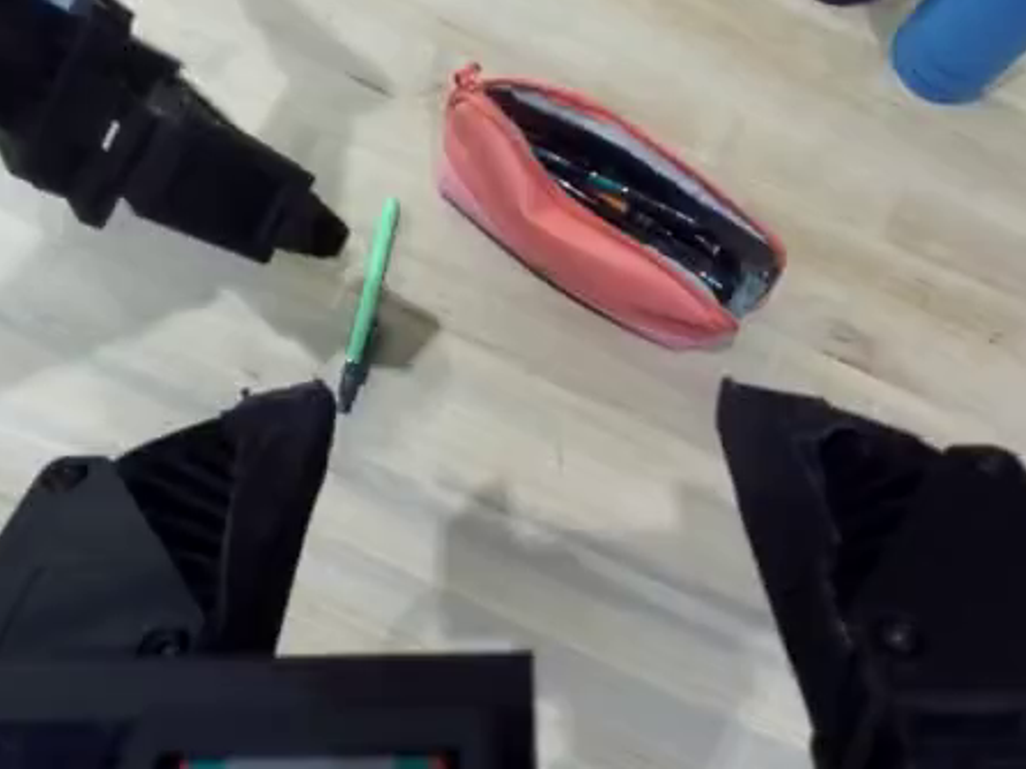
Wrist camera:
[request] In the real world, how long is the bag? No need to be exact. Spell it out.
[reply] Twenty-three centimetres.
[request] need width of the bag
No need to be exact. Spell it out.
[reply] Ten centimetres.
[request] What distance separates the green pen at <355, 374> from the bag at <585, 196>? No need to be exact. Spell it out.
[reply] Eighteen centimetres.
